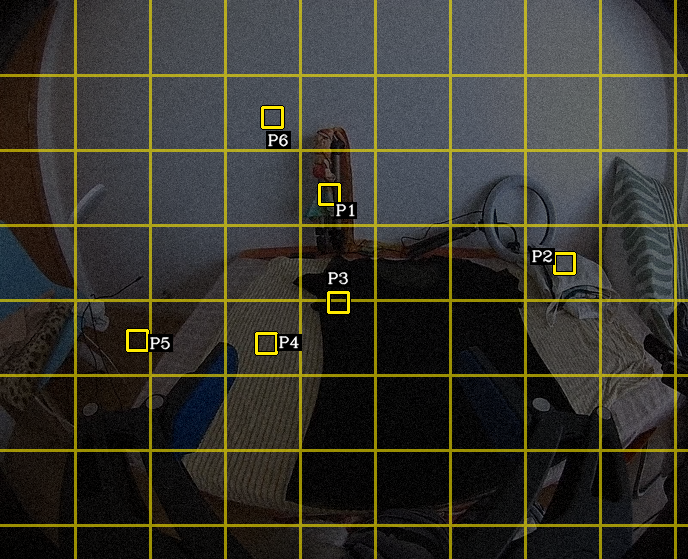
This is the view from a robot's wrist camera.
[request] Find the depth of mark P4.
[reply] 451 mm
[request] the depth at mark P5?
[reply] 908 mm
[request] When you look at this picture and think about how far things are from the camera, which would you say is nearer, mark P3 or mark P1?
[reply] mark P3
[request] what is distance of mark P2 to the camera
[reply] 502 mm
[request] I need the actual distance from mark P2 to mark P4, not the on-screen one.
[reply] 715 mm
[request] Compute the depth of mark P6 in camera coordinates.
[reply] 551 mm
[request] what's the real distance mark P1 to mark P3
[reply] 258 mm
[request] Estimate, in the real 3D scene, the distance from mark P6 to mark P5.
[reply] 1081 mm
